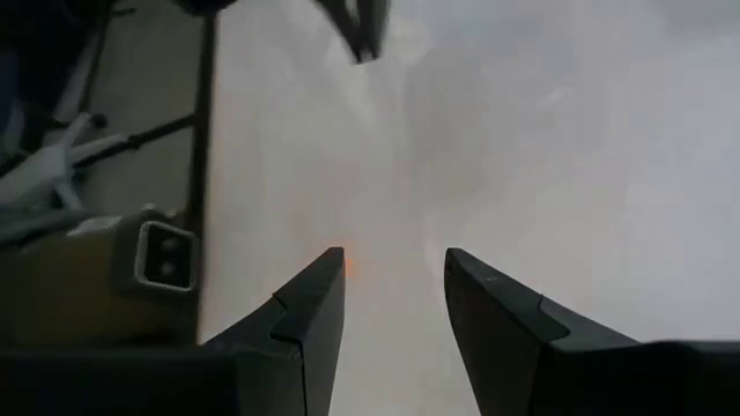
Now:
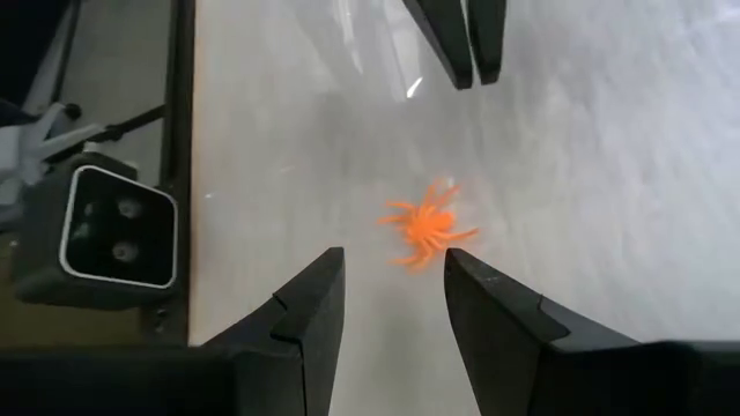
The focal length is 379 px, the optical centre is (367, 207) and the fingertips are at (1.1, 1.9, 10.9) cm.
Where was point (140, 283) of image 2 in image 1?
[176, 287]
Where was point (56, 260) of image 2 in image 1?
[132, 275]
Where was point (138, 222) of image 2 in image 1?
[174, 251]
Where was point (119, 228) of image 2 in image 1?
[164, 256]
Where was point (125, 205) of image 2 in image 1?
[167, 242]
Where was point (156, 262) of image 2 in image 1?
[183, 274]
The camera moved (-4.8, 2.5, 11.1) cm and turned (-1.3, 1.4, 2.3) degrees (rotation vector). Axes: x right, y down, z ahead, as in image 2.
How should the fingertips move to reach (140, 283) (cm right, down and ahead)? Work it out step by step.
Same point in image 1: (176, 287)
Lens distortion: small
Corrected for the turn = (176, 287) rotated by (1.3, -1.4, -2.3) degrees = (168, 287)
Shift in x = 168 - 140 = 28 px
Pixels from centre = 168 - 367 = -199 px
Depth = (focal length × move right - pixels from centre × move ahead) / shift = (379 × (-4.8) - (-199) × 11.1) / 28 = (-1819.2 - (-2208.9)) / 28 = 389.7 / 28 = 13.9 cm
Right of the camera = (x - centre x) × depth / focal length = (140 - 367) × 13.9 / 379 = -8.3 cm
Down from the camera = (y - centre y) × depth / focal length = (283 - 207) × 13.9 / 379 = 2.8 cm
Offset = (right, down, depth) - fingertips = (-8.3, 2.8, 13.9) - (1.1, 1.9, 10.9) = (-9.4, 0.9, 3.0) cm
Between the fingers? no
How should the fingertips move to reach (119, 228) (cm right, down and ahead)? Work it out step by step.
Same point in image 1: (164, 256)
Lens distortion: small
Corrected for the turn = (164, 256) rotated by (1.3, -1.4, -2.3) degrees = (155, 256)
Shift in x = 155 - 119 = 36 px
Pixels from centre = 155 - 367 = -212 px
Depth = (focal length × move right - pixels from centre × move ahead) / shift = (379 × (-4.8) - (-212) × 11.1) / 36 = (-1819.2 - (-2353.2)) / 36 = 534 / 36 = 14.8 cm
Right of the camera = (x - centre x) × depth / focal length = (119 - 367) × 14.8 / 379 = -9.7 cm
Down from the camera = (y - centre y) × depth / focal length = (228 - 207) × 14.8 / 379 = 0.8 cm
Offset = (right, down, depth) - fingertips = (-9.7, 0.8, 14.8) - (1.1, 1.9, 10.9) = (-10.8, -1.1, 3.9) cm
Between the fingers? no
